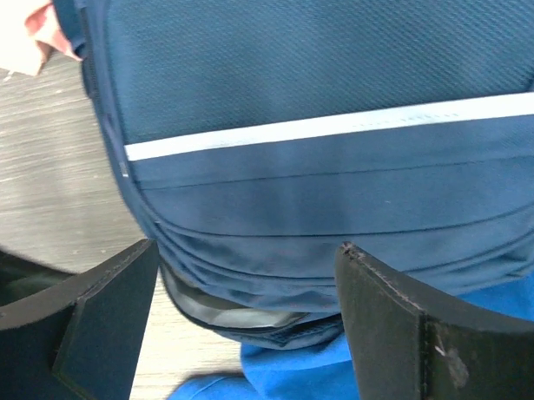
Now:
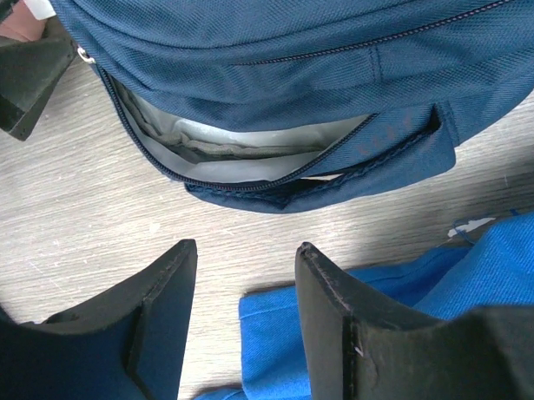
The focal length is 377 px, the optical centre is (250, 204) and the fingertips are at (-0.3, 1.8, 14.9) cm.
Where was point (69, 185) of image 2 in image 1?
[105, 184]
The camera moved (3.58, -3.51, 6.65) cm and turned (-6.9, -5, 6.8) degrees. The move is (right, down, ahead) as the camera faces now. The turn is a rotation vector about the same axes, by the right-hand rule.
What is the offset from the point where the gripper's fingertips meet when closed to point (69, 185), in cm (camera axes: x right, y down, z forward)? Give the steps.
Match in image 1: (105, 184)
Lens distortion: small
Corrected for the turn = (105, 184) rotated by (6.9, 5, -6.8) degrees = (136, 154)
Shift in x = 136 − 69 = 67 px
Pixels from centre = 136 − 250 = -114 px
Depth = (focal length × move right − pixels from centre × move ahead) / shift = (377 × 3.58 − (-114) × 6.65) / 67 = (1349.66 − (-758.1)) / 67 = 2107.76 / 67 = 31.5 cm
Right of the camera = (x − centre x) × depth / focal length = (69 − 250) × 31.5 / 377 = -15.1 cm
Down from the camera = (y − centre y) × depth / focal length = (185 − 204) × 31.5 / 377 = -1.6 cm
From the fingertips = (right, down, depth) − fingertips = (-15.1, -1.6, 31.5) − (-0.3, 1.8, 14.9) = (-14.8, -3.4, 16.6) cm
Would the fingertips close on that exact spot? no
